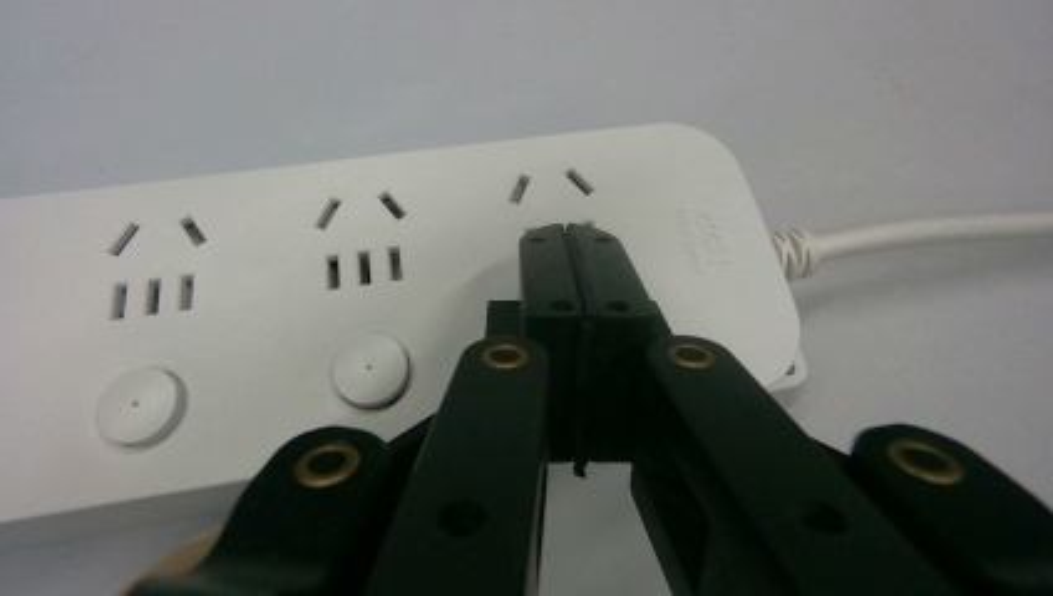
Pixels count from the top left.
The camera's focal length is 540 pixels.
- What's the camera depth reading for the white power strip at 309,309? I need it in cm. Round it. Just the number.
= 11
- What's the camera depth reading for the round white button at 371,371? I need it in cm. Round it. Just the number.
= 10
